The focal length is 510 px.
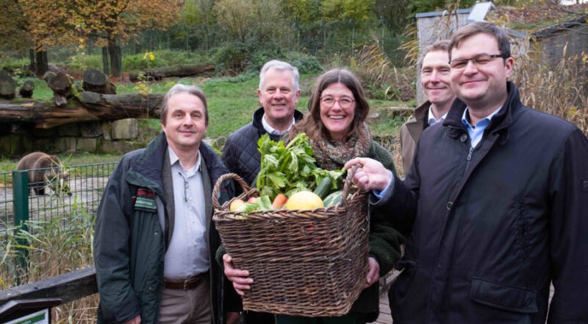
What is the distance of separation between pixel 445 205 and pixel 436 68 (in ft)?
5.09

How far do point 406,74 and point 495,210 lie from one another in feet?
37.5

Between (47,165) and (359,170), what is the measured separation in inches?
293

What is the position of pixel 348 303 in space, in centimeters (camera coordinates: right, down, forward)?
(24, 61, 219)

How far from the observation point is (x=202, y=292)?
2.83 metres

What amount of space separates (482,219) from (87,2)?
22.5 metres

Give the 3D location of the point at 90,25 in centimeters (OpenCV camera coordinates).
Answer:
(-885, -592, 2205)

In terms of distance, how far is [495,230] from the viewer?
6.69 ft

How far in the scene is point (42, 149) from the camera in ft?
44.6

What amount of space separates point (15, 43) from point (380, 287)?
22.8m

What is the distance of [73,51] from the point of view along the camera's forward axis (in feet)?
99.0

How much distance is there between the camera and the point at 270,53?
76.1 ft

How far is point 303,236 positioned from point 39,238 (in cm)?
271

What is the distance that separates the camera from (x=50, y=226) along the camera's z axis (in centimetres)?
392

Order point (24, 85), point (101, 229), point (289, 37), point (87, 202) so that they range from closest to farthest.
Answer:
point (101, 229)
point (87, 202)
point (24, 85)
point (289, 37)

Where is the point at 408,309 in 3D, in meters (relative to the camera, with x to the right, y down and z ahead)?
(0.53, 0.68, 2.36)

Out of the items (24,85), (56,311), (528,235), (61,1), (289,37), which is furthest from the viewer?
(289,37)

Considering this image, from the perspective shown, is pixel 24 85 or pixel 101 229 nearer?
pixel 101 229

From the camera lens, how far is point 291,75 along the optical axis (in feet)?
11.4

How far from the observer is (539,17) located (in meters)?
7.39

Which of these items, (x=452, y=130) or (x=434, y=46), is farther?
(x=434, y=46)

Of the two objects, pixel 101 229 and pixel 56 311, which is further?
pixel 56 311

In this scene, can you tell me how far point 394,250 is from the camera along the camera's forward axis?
8.43 feet
